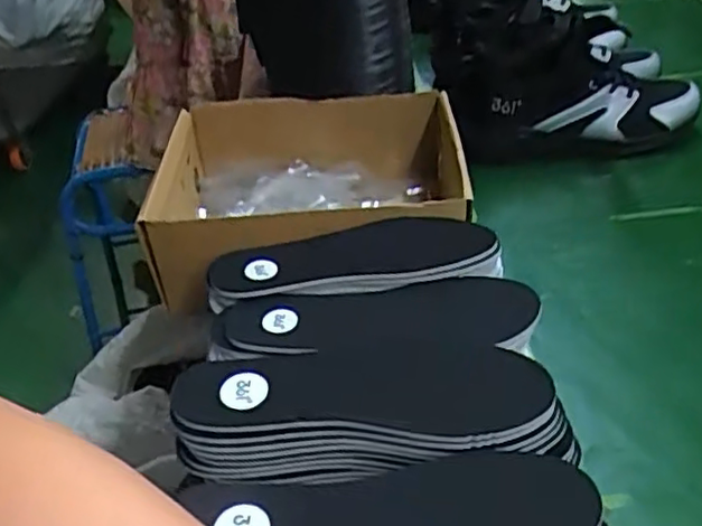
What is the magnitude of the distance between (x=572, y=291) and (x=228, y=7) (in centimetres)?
72.2

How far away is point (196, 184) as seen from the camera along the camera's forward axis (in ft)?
2.37

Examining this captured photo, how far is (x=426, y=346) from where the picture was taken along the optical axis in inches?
18.10

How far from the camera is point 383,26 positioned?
2.455 ft

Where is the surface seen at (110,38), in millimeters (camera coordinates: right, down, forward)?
(-786, -733, 2370)

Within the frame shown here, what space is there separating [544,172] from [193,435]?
0.59m

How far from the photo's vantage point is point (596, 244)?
2.360 ft

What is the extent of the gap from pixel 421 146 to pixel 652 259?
9.58 inches

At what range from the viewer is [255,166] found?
742 millimetres

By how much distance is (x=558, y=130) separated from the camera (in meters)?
0.86

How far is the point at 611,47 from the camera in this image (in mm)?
1000

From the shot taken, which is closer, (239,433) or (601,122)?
(239,433)

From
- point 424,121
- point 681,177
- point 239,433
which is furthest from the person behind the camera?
point 681,177

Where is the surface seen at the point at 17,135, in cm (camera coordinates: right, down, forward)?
(-98.5, -37.5, 214.3)

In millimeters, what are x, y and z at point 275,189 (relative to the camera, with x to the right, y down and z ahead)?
(-77, -75, 743)

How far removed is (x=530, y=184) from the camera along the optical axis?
83.6cm

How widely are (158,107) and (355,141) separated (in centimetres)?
66.0

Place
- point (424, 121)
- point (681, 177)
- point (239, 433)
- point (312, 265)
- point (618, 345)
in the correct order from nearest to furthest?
point (239, 433)
point (312, 265)
point (618, 345)
point (424, 121)
point (681, 177)

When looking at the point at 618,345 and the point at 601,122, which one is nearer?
the point at 618,345

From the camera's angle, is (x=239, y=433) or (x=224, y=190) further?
(x=224, y=190)

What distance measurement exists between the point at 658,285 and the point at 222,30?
0.80 m

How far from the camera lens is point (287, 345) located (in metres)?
0.47

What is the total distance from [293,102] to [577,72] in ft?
1.53
